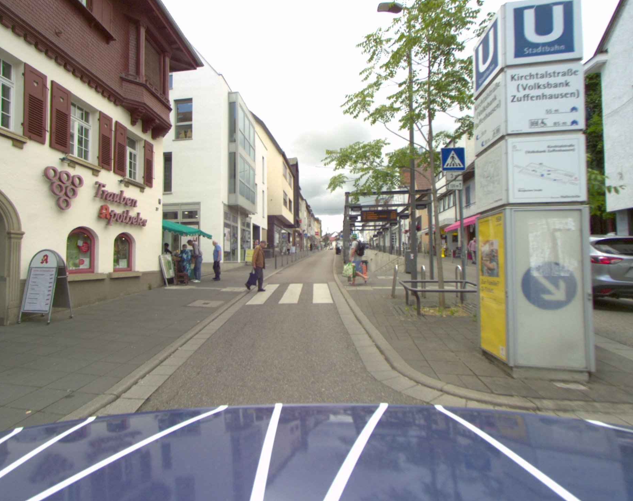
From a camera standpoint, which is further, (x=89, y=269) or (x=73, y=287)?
(x=89, y=269)

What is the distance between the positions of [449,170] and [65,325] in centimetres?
936

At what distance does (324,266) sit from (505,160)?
1607cm

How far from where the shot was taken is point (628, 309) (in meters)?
7.83

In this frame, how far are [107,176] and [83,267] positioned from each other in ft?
8.39

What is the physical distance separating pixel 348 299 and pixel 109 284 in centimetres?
659

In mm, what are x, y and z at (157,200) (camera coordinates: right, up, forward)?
(-5736, 1766, 10448)

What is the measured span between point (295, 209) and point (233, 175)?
22081 mm

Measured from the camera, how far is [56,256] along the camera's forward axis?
6.42m

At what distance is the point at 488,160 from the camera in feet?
12.4

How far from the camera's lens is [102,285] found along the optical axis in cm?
775

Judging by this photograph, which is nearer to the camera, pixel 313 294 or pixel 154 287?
pixel 313 294

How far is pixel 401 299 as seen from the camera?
830 cm

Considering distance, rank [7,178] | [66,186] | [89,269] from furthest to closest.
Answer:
[89,269]
[66,186]
[7,178]

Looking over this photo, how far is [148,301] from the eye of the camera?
857 centimetres

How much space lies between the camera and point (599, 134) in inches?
621

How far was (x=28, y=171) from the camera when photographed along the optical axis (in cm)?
575

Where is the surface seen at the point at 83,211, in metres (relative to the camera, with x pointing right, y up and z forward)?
(-5.92, 0.98, 7.19)

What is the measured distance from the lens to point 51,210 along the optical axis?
6.27 m

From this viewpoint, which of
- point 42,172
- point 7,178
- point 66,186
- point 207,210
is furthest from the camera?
point 207,210

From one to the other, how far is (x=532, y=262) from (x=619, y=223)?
42.7 ft

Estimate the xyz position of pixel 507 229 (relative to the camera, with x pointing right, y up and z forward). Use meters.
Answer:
(1.93, 0.21, 3.49)

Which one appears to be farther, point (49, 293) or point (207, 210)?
point (207, 210)
